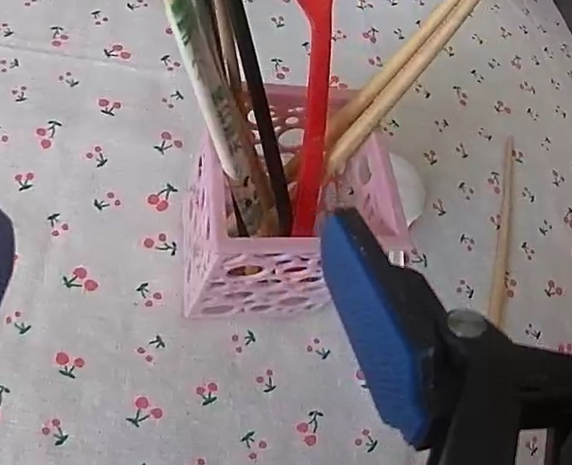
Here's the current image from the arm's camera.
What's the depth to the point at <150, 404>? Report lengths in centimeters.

Estimated at 24.8 cm.

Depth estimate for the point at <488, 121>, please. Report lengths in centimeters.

The depth is 40.1 cm.

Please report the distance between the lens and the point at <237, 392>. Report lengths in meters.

0.264 m, roughly.

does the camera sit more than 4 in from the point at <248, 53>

yes

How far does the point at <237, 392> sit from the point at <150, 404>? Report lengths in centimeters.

4.2 cm or so.

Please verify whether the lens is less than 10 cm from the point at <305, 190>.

no

